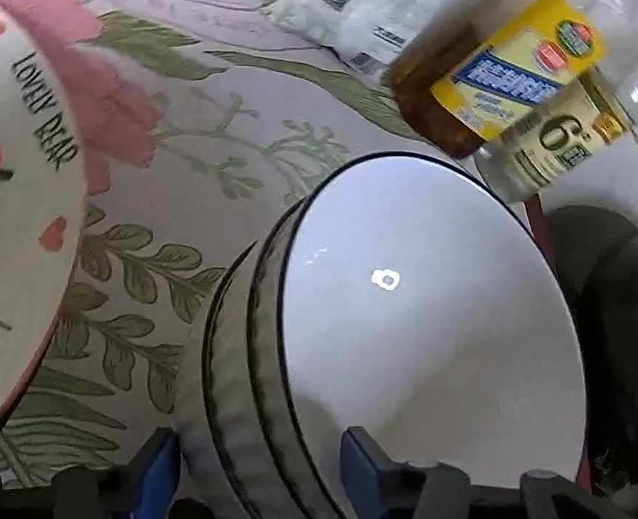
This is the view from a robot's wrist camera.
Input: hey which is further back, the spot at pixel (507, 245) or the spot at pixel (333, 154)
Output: The spot at pixel (333, 154).
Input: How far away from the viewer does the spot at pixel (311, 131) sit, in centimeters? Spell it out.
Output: Thirty-two centimetres.
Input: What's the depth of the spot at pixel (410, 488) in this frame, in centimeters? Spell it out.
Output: Ten centimetres.
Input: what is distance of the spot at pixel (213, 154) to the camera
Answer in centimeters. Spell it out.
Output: Twenty-six centimetres.
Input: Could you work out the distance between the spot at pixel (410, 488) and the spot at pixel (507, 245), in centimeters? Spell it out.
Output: Ten centimetres.
